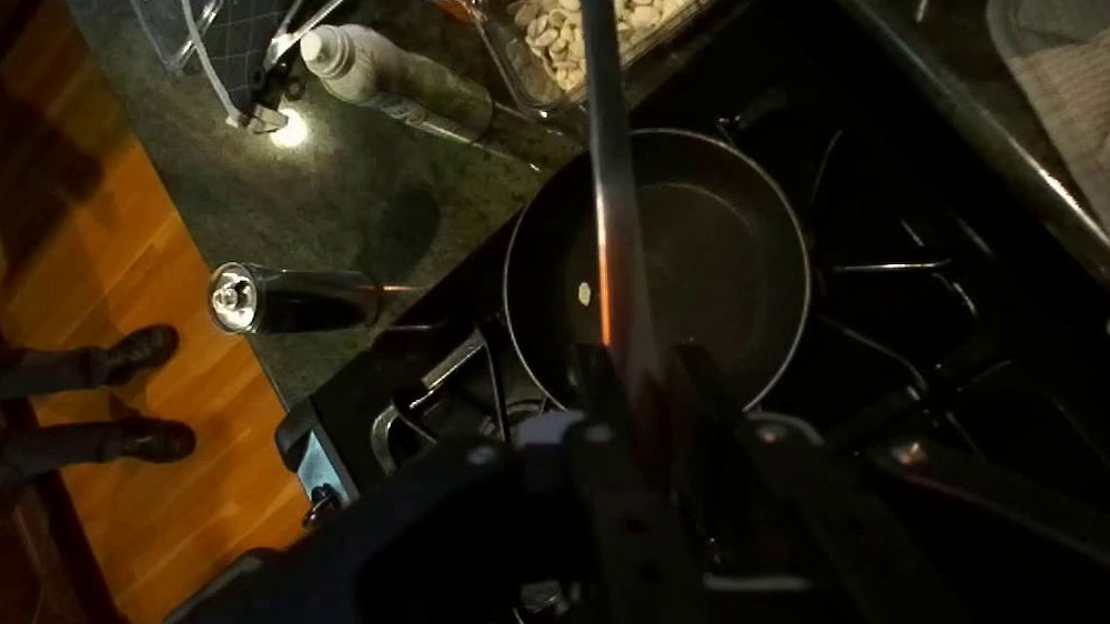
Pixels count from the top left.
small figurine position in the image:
not in the image
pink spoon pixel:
not in this picture
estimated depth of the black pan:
540 millimeters
